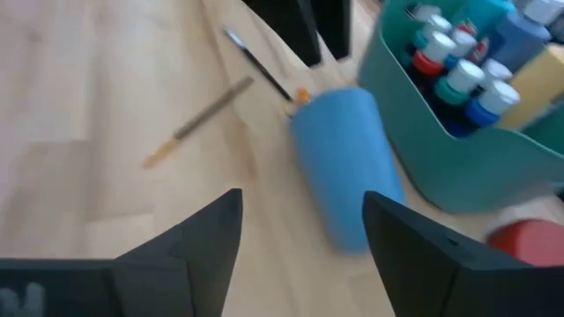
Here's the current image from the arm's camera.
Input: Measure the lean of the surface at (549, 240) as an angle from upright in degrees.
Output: 89
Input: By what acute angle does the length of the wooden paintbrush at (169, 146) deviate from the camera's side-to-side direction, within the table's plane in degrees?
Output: 61
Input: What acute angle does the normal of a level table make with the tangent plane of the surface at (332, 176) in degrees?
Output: 30
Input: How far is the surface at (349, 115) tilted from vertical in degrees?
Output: 66
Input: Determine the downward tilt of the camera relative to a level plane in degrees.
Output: 50
